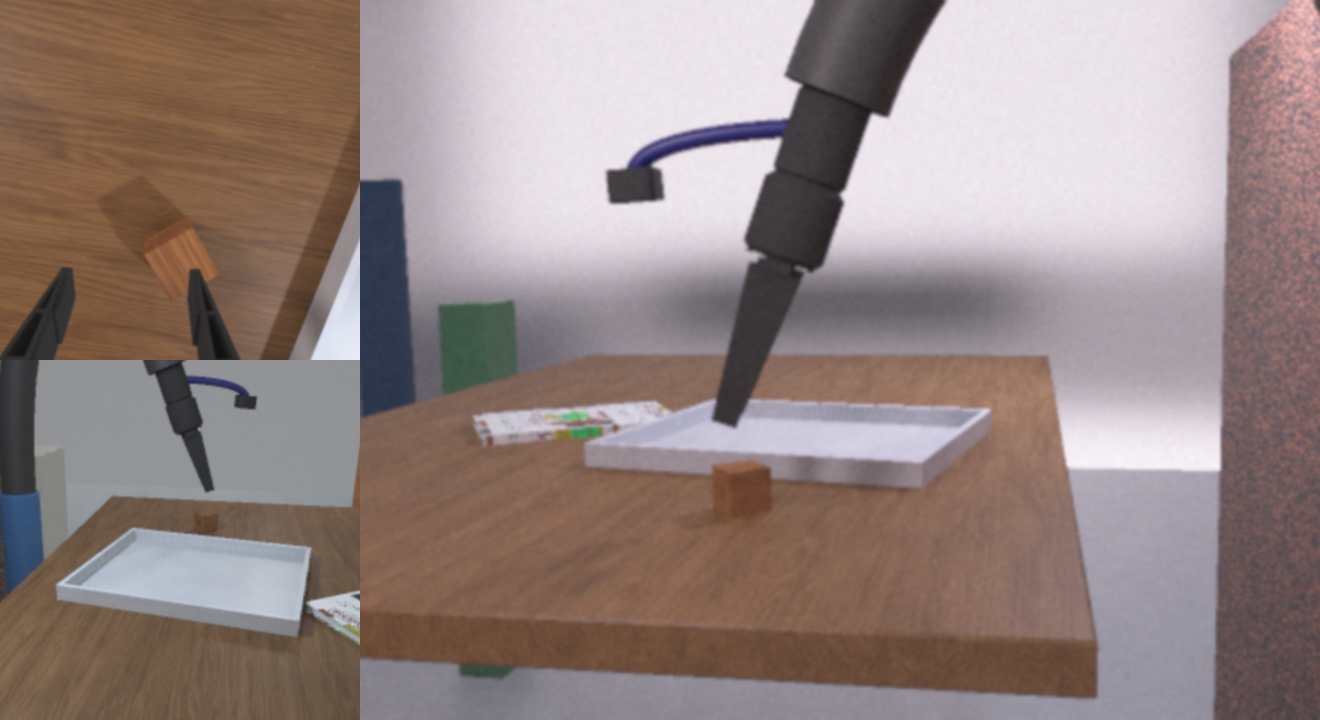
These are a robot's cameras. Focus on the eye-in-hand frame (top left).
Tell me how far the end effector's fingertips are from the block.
4.8 cm.
